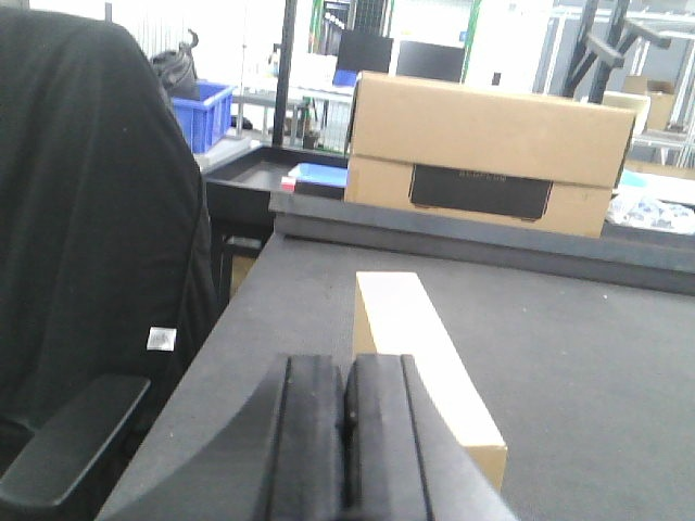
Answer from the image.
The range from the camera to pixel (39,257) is 805 millimetres.
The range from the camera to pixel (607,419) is 555 millimetres.
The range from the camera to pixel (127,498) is 384 millimetres.
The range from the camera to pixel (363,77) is 881 millimetres.
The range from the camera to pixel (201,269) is 857 millimetres.
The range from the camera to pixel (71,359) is 777 millimetres.
